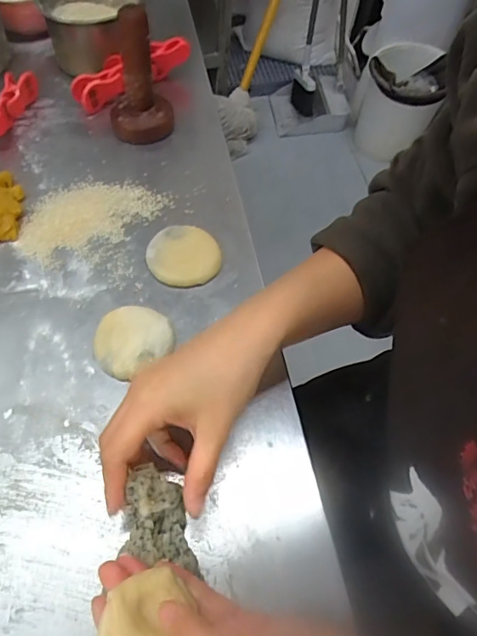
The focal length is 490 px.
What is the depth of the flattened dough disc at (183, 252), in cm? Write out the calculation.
Endpoints: (145, 256), (222, 256)
Real span ~ 7.0 cm
Span in pixels = 222 - 145 = 77 px
Distance = focal length * real span / span in pixels = 490 * 7.0 / 77 = 44.5 cm
